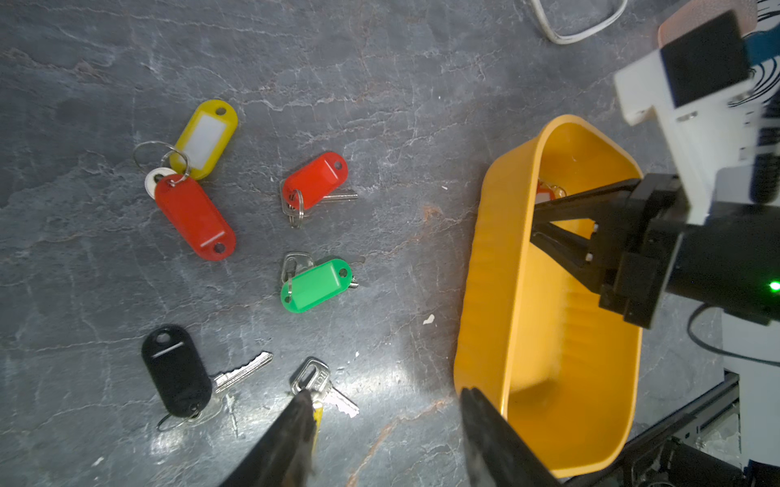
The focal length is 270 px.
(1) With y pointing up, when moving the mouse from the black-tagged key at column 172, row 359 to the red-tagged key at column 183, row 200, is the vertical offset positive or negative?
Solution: positive
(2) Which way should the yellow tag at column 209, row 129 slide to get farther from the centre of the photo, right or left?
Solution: left
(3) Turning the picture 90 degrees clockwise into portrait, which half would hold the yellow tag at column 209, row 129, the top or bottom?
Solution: top
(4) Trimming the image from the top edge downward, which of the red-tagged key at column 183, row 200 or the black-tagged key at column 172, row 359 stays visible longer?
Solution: the black-tagged key
